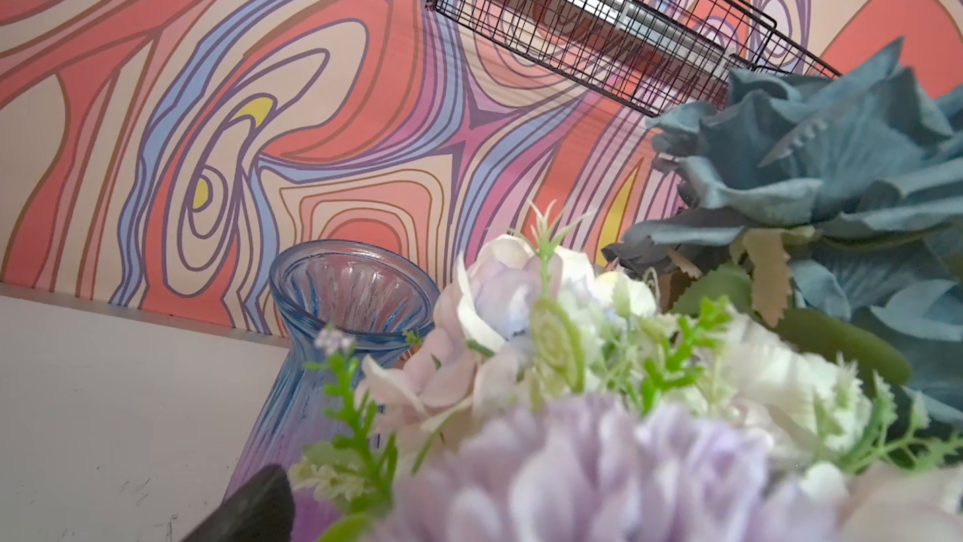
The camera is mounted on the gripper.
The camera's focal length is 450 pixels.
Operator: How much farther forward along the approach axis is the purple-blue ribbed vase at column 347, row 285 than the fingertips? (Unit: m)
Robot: 0.198
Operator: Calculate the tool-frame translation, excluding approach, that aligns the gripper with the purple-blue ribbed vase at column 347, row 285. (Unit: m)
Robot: left 0.101, then down 0.077
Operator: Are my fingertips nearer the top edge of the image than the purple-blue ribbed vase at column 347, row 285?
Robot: no
